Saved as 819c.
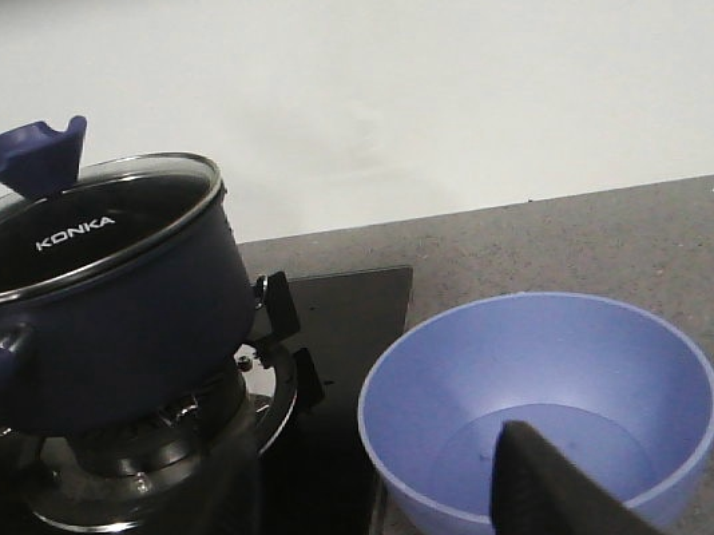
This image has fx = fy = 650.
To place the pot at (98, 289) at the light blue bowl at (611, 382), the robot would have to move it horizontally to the right in the image.
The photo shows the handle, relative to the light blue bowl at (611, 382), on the left.
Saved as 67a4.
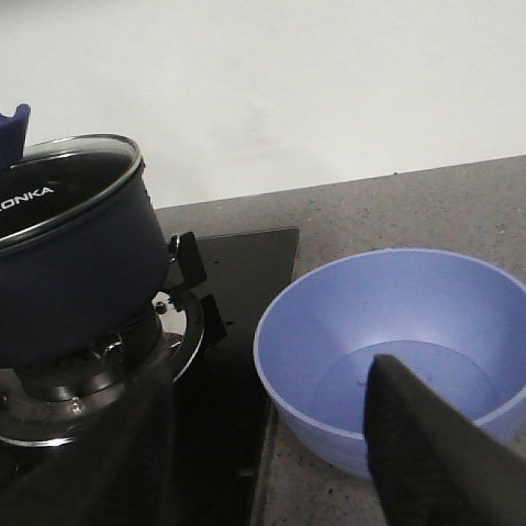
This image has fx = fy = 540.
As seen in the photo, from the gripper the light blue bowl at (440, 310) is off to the right.
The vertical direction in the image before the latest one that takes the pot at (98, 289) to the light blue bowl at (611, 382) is down.
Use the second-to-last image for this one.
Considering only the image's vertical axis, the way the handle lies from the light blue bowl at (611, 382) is up.
